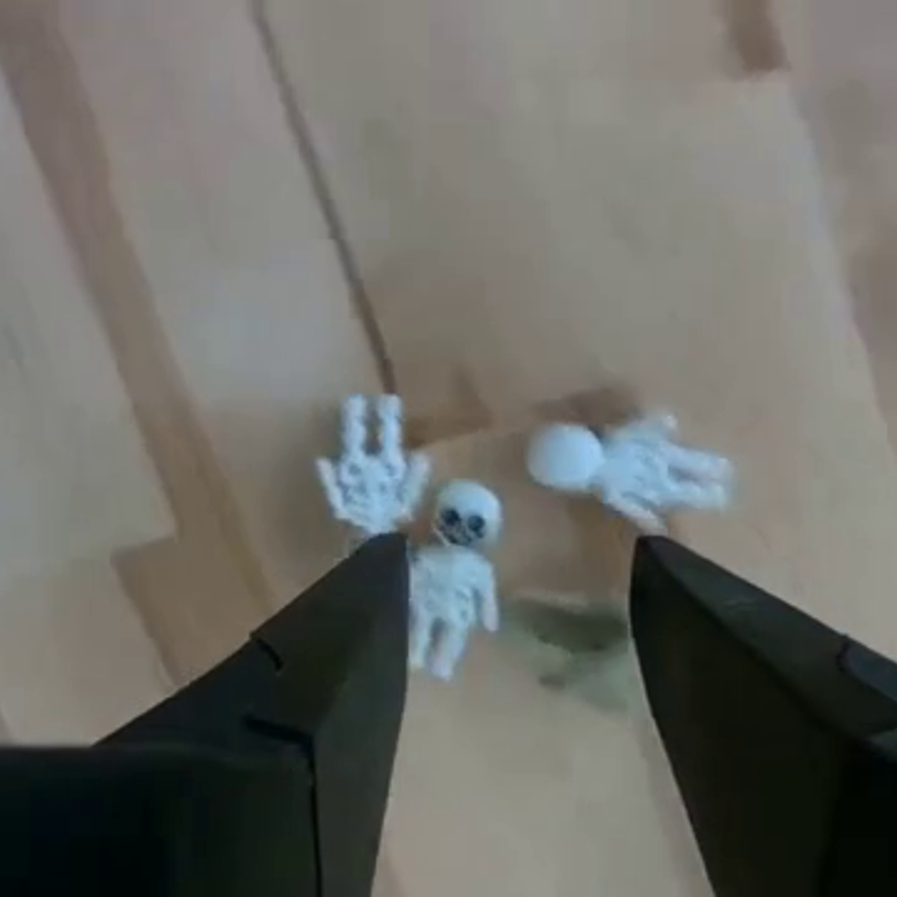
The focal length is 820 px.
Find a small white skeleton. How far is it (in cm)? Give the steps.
Location: (649, 474)
Opposite edges: (552, 426), (725, 502)
Size in the image = sqrt((725 - 552)**2 + (502 - 426)**2) = 189 px
Real size ~ 3.6 cm
Depth = focal length * real size / size in the image = 820 * 3.6 / 189 = 15.6 cm
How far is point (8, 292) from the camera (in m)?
0.14
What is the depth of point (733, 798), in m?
0.08
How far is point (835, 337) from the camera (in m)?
0.15
